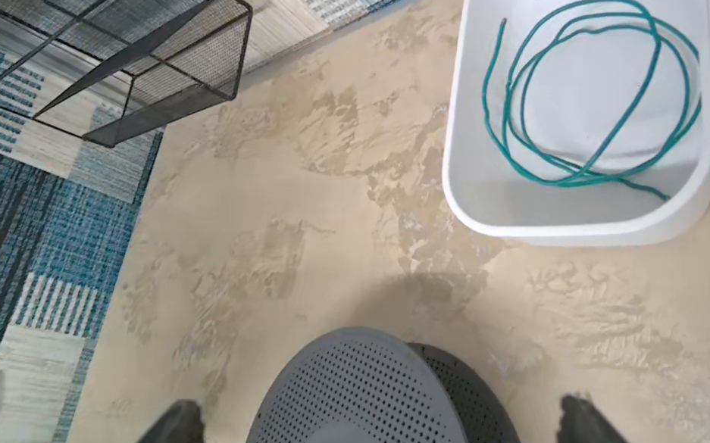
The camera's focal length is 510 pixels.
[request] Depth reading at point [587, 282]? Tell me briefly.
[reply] From the viewpoint of this photo, point [587, 282] is 33.2 cm away.
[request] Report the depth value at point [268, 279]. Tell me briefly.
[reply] The camera sees point [268, 279] at a depth of 56.3 cm.
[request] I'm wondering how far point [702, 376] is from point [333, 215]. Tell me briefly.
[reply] Measured in 3D, the distance from point [333, 215] to point [702, 376] is 33.0 cm.
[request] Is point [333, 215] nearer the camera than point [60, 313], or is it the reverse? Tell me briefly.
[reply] From the camera's viewpoint, the closer of point [333, 215] and point [60, 313] is point [333, 215].
